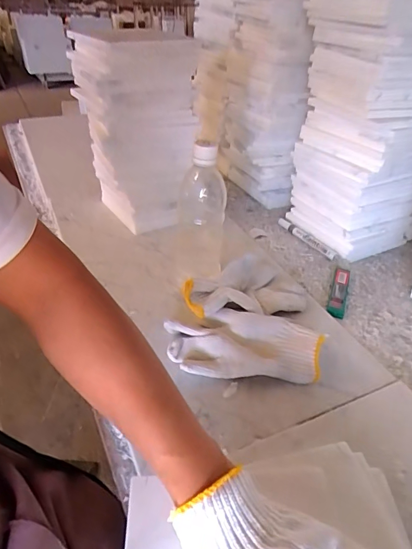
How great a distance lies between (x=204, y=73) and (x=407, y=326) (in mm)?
709

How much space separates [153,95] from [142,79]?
3.3 centimetres

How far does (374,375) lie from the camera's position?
1.547 ft

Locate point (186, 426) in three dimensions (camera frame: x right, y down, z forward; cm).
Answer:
(-1.3, 10.7, 28.3)

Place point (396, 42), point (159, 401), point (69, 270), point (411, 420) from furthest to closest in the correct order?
point (396, 42)
point (411, 420)
point (69, 270)
point (159, 401)

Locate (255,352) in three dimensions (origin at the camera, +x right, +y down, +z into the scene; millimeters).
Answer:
(58, 91, 472)

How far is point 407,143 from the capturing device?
0.58 m

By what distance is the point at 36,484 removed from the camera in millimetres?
394

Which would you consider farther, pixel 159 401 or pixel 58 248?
pixel 58 248

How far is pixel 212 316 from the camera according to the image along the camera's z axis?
0.52 meters

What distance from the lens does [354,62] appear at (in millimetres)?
560

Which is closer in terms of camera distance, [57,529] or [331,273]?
[57,529]

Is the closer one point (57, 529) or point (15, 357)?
point (57, 529)

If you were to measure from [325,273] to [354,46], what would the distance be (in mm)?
328

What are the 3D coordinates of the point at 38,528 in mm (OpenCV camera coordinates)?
(-139, 211, 337)

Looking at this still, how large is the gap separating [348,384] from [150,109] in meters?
0.49

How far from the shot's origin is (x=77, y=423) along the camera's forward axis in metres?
1.33

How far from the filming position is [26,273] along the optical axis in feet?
0.98

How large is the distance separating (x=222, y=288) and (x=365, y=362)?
198 mm

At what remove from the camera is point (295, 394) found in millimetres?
446

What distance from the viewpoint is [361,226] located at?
2.194ft

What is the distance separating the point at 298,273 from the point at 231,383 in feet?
0.90

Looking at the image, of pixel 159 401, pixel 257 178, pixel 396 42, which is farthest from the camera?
pixel 257 178
